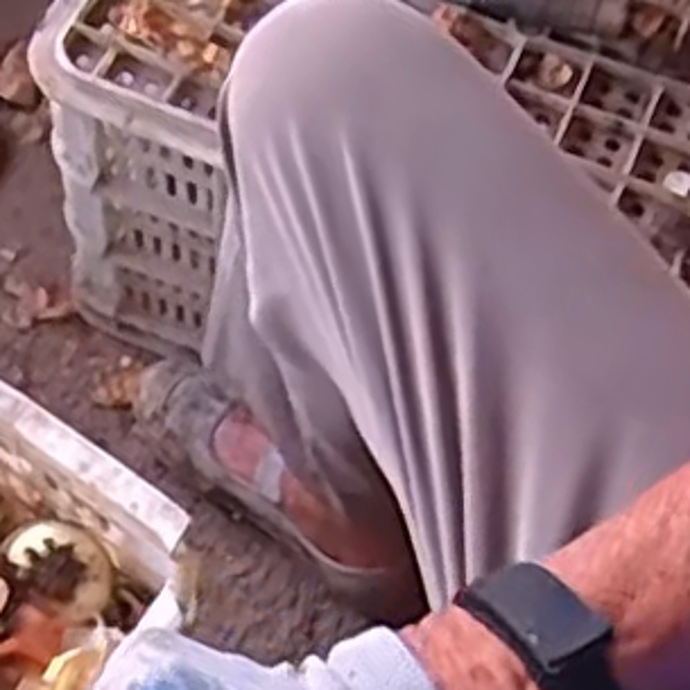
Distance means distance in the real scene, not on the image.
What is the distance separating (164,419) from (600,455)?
47.0 centimetres

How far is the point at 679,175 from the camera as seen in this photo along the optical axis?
72.5 centimetres

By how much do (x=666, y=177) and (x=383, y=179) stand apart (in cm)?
29.5

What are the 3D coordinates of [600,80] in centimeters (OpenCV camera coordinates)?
(15.1, -15.6, 75.8)

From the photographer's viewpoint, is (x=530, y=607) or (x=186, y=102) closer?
(x=530, y=607)

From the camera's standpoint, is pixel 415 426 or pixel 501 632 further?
pixel 415 426

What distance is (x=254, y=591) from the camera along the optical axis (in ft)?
2.831

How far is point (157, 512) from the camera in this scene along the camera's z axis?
1.931 feet

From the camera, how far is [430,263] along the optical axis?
47.8cm

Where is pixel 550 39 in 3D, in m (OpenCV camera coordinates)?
(0.123, -0.183, 0.765)

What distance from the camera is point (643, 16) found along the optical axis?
783 millimetres

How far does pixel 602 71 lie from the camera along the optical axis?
76.0 centimetres

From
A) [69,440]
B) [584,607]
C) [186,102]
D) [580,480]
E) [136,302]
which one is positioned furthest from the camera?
[136,302]

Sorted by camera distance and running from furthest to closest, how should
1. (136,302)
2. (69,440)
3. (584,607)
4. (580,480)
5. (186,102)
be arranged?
(136,302)
(186,102)
(69,440)
(580,480)
(584,607)

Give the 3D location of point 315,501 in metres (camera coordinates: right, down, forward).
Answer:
(-0.019, 0.097, 0.794)

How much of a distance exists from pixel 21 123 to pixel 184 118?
0.369 m

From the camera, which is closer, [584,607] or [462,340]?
[584,607]

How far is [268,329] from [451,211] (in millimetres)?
111

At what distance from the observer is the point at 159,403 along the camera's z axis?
884 millimetres

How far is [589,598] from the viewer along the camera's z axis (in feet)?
1.187

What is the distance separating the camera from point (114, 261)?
86.7cm

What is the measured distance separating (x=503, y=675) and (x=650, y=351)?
166mm

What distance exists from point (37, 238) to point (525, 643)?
2.365 feet
